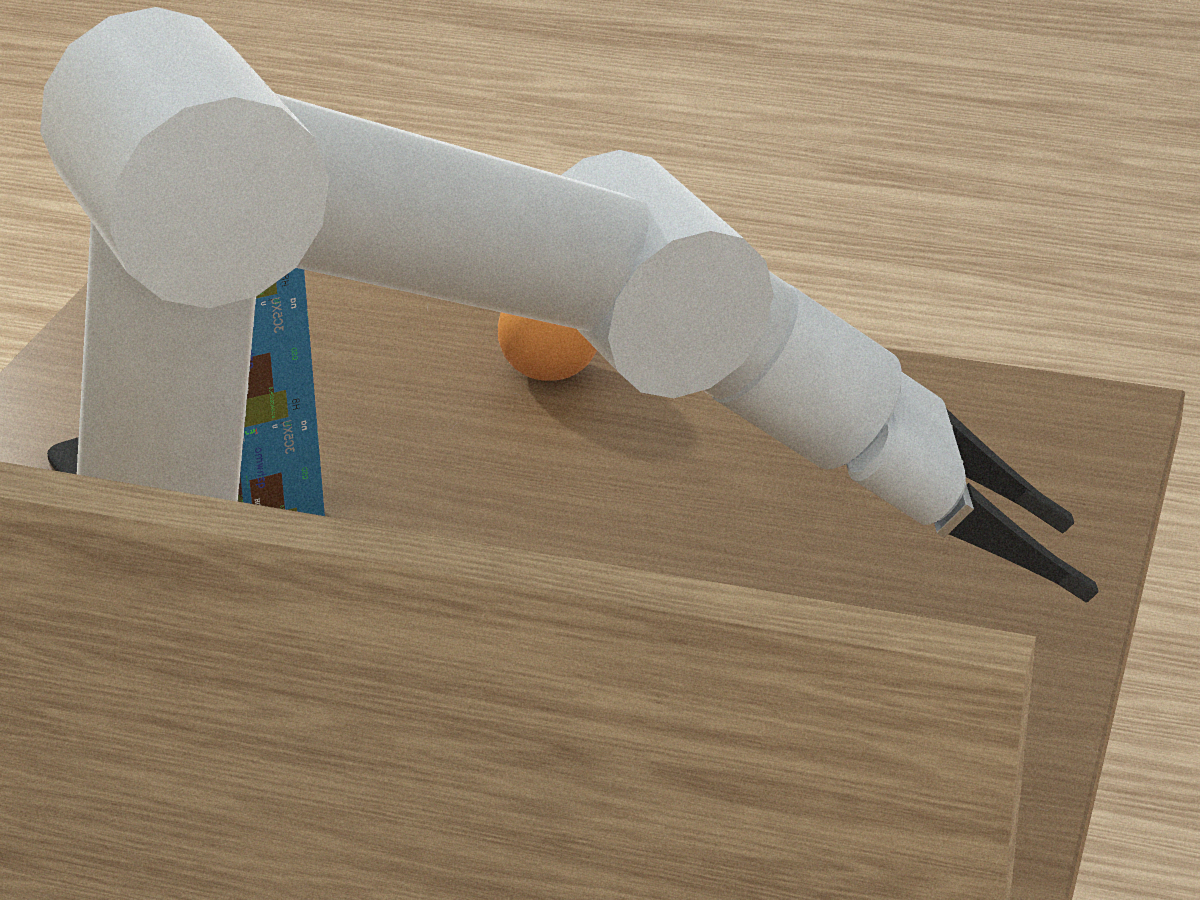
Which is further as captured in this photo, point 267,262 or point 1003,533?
point 1003,533

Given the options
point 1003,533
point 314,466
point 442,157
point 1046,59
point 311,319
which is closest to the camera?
point 442,157

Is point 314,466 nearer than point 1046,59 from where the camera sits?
Yes

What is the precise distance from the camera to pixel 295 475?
1.65 m

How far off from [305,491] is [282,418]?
5.8 cm

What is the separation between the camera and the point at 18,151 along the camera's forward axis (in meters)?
4.09

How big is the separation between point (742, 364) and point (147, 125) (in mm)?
410

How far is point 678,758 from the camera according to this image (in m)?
0.86

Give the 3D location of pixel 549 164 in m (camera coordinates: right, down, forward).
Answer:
(-0.078, -0.439, 4.028)

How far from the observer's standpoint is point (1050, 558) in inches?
56.62

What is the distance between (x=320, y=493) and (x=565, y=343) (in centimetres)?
21.5

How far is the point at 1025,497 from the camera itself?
4.900ft

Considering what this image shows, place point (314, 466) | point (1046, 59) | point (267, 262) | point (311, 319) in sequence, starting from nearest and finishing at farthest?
point (267, 262), point (314, 466), point (311, 319), point (1046, 59)

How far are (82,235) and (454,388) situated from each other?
7.113ft

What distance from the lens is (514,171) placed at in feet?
4.07

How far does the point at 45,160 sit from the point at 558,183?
293.5cm

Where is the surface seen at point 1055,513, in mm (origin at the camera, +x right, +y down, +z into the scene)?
(261, 36, 1501)

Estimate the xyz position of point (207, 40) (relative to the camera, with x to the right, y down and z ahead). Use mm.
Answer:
(-166, -173, 1109)

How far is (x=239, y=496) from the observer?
5.485ft

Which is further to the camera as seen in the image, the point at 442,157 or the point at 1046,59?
the point at 1046,59

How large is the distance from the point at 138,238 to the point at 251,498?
1.943 feet

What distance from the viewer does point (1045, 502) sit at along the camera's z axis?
149.8 centimetres

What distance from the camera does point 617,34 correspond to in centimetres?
443.7
